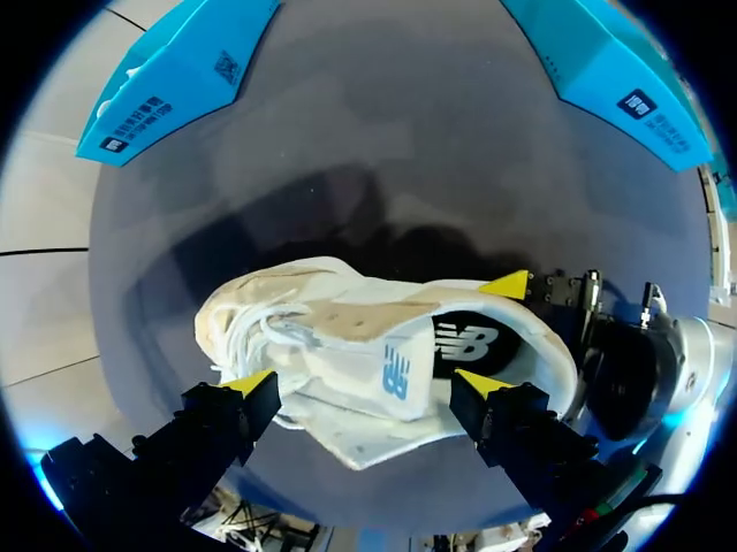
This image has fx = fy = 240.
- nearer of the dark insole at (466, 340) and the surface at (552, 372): the surface at (552, 372)
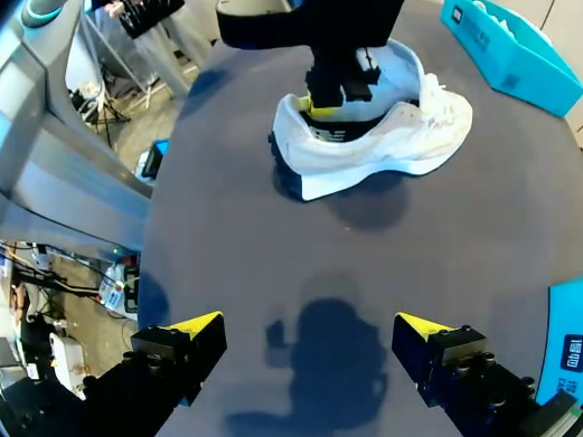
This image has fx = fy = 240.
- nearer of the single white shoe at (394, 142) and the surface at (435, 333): the surface at (435, 333)
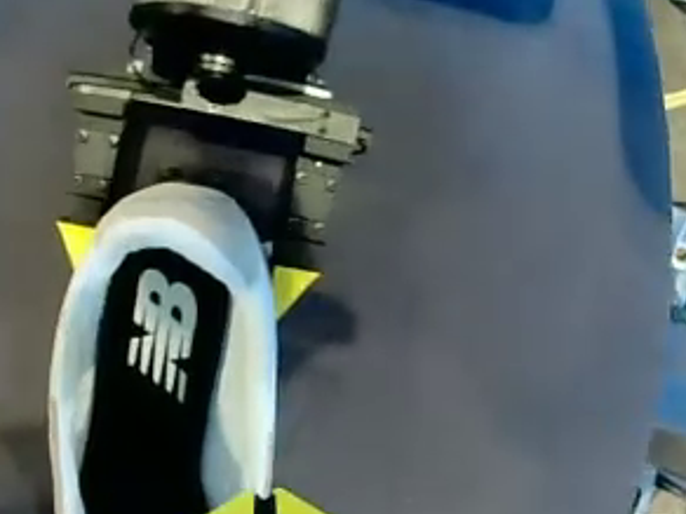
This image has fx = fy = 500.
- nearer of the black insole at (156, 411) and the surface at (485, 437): the black insole at (156, 411)
